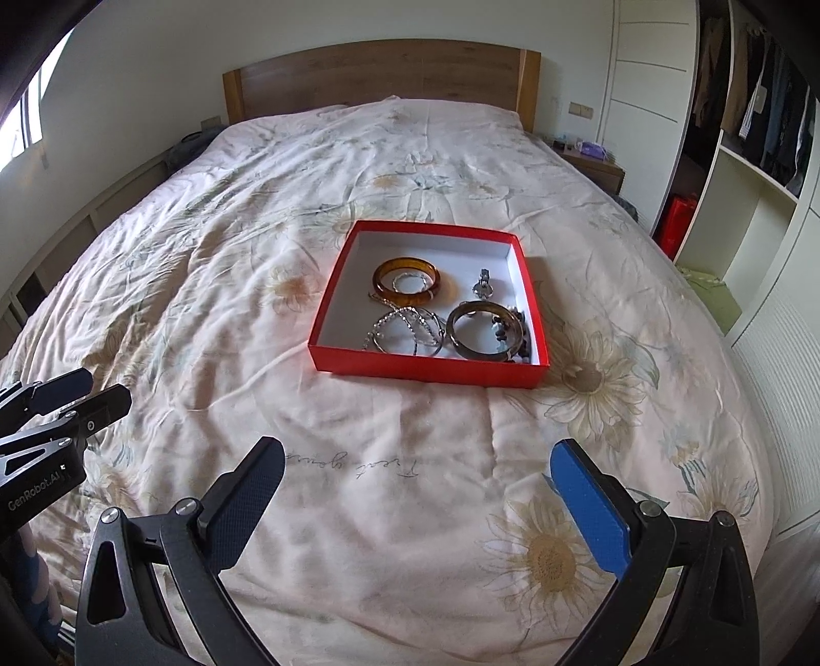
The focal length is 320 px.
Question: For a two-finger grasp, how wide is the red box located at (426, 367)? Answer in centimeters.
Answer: 21.2 cm

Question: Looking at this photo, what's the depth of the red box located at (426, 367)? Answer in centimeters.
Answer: 26.0 cm

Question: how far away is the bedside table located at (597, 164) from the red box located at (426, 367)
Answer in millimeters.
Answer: 1762 mm

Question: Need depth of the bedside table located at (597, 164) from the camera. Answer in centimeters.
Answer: 130.9 cm

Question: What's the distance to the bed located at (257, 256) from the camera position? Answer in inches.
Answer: 16.0 in

